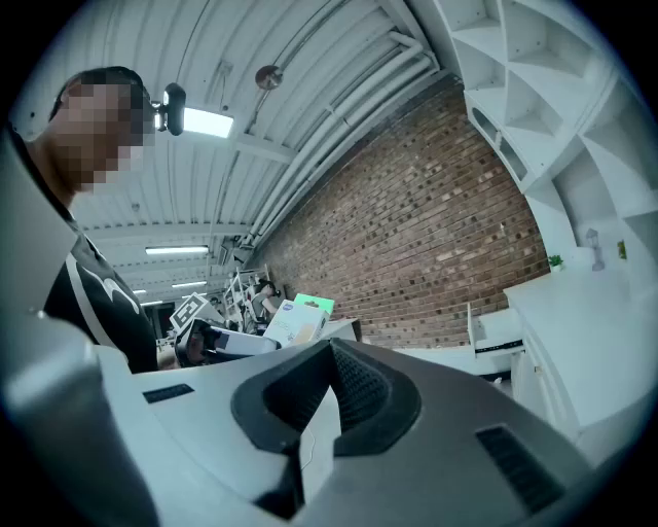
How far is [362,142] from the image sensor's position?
1.437 metres

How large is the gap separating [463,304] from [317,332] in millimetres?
1293

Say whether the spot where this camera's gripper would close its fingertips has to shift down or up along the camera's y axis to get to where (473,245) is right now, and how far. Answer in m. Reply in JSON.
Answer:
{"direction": "up", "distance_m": 0.180}

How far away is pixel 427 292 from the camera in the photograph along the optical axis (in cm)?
115.0

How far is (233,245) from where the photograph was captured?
3489mm

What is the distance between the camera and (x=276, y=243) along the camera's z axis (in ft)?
9.764

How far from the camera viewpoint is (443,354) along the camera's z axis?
3.280ft

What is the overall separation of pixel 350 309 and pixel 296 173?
5.998 feet

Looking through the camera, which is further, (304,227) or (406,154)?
(304,227)

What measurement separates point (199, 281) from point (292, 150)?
154.49 inches

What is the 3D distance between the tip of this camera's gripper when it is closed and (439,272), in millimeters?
1295

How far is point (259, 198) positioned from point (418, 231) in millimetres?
2561

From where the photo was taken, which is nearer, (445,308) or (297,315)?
(297,315)

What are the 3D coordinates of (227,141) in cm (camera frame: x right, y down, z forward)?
(-96.8, -115.5, 109.6)

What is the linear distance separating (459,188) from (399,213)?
524 mm

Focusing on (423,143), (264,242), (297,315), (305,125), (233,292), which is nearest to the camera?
(297,315)

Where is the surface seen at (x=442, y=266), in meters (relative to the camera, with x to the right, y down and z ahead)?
(0.873, 0.022, 1.053)

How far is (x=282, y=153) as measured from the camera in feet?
5.338

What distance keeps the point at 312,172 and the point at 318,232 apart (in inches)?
30.95

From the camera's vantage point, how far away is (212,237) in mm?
3022

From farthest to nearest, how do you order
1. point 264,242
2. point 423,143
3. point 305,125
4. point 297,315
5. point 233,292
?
point 264,242
point 233,292
point 305,125
point 423,143
point 297,315

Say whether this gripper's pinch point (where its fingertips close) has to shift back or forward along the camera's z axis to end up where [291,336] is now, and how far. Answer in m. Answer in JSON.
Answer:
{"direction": "forward", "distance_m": 0.080}

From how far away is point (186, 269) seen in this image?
10.116 feet

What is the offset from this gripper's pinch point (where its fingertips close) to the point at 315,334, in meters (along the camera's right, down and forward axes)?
(-0.011, 0.035, 0.077)

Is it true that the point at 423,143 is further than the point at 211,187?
No

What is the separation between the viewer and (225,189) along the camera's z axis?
2053 mm

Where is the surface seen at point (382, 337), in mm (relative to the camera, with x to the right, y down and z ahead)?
(544, 756, 1463)
